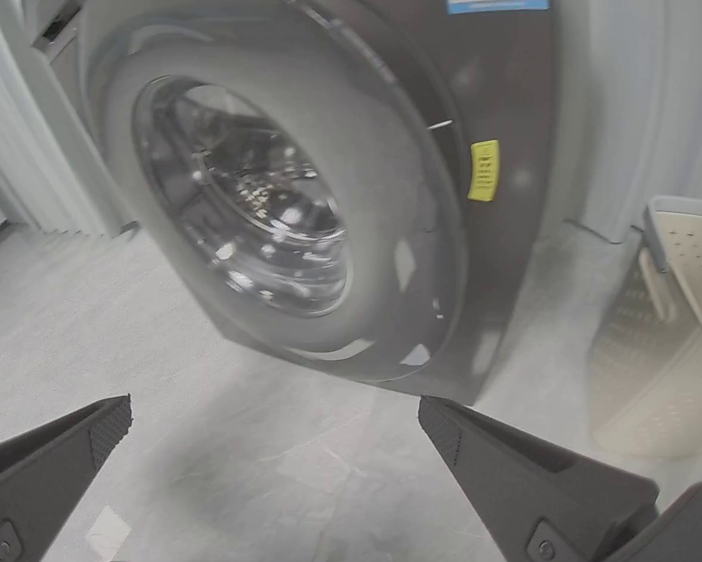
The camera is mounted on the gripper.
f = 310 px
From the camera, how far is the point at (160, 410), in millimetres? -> 639
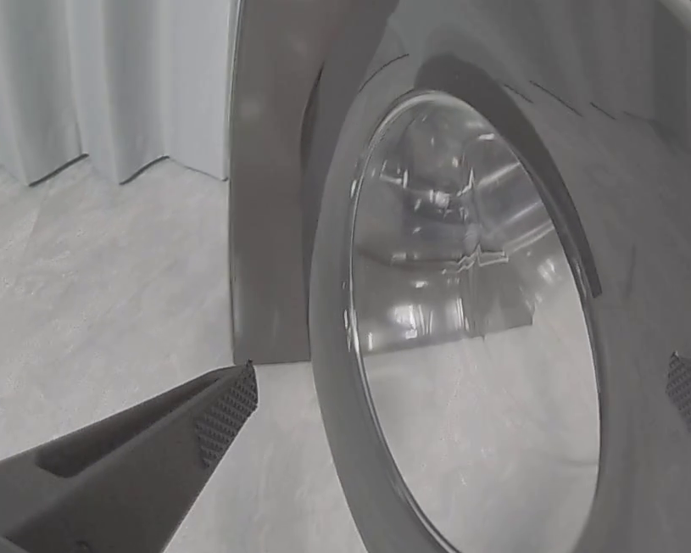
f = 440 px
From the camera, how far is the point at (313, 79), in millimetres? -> 381
